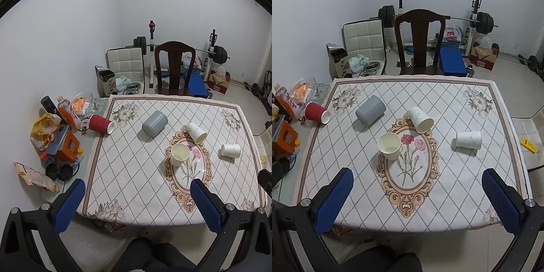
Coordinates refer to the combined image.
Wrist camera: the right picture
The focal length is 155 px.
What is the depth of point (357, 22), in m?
1.130
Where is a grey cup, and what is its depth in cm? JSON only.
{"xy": [370, 114], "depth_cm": 56.6}
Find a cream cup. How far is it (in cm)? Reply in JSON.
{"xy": [389, 146], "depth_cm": 50.2}
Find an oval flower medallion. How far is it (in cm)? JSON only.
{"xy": [410, 157], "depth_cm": 53.3}
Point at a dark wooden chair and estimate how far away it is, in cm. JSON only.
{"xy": [419, 42], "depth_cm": 119.0}
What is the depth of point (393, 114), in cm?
64.2
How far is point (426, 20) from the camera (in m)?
1.050
